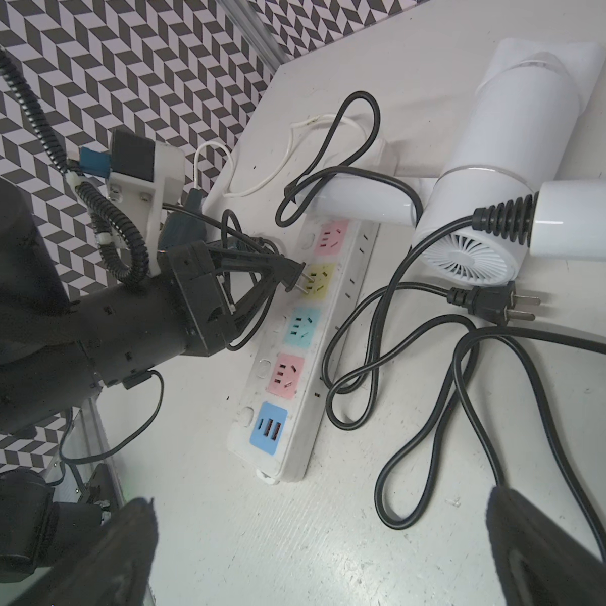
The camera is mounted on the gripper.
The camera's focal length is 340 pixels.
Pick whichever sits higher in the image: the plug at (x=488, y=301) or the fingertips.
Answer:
The plug at (x=488, y=301).
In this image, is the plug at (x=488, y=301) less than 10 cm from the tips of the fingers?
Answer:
Nope.
